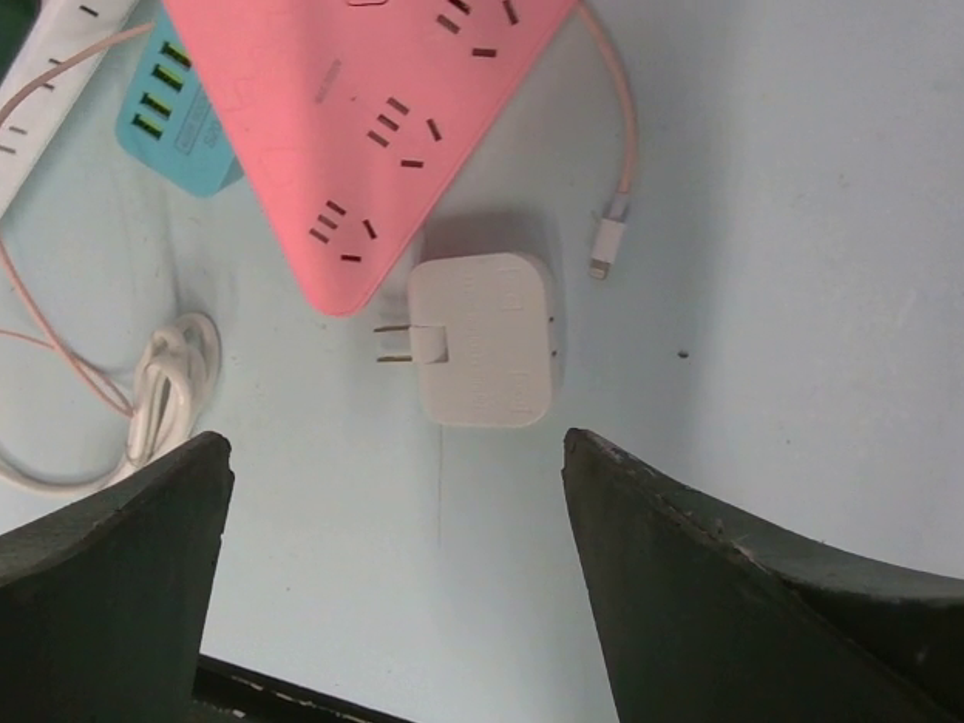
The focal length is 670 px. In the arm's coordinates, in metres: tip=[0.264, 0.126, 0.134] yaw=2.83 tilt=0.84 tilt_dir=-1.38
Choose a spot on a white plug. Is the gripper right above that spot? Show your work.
White plug: at (485, 356)
Spot straight below the gripper: (534, 369)
Gap right in the picture: about -0.018 m
Gap up in the picture: about 0.004 m
Picture right, in the arm's axes = (cos(yaw), sin(yaw)) = (cos(2.83), sin(2.83)) = (-0.952, 0.307)
Picture up, in the arm's axes = (-sin(yaw), cos(yaw)) = (-0.307, -0.952)
Move = gap right * picture right + gap up * picture up = -0.018 * (-0.952, 0.307) + 0.004 * (-0.307, -0.952) = (0.016, -0.009) m
Goal = tip + move = (0.264, 0.126) + (0.016, -0.009) = (0.280, 0.117) m
Length of the move = sqrt(0.016^2 + (-0.009)^2) = 0.018 m
Lined up (within 0.02 m)? 0.018 < 0.02, so yes
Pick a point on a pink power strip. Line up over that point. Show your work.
Pink power strip: at (362, 82)
Spot straight below the gripper: (534, 369)
Gap right in the picture: about -0.050 m
Gap up in the picture: about 0.095 m
Picture right, in the arm's axes = (cos(yaw), sin(yaw)) = (cos(2.83), sin(2.83)) = (-0.952, 0.307)
Picture up, in the arm's axes = (-sin(yaw), cos(yaw)) = (-0.307, -0.952)
Move = gap right * picture right + gap up * picture up = -0.050 * (-0.952, 0.307) + 0.095 * (-0.307, -0.952) = (0.018, -0.106) m
Goal = tip + move = (0.264, 0.126) + (0.018, -0.106) = (0.282, 0.020) m
Length of the move = sqrt(0.018^2 + (-0.106)^2) = 0.108 m
Lined up before the move (within 0.02 m)? 0.108 >= 0.02, so no
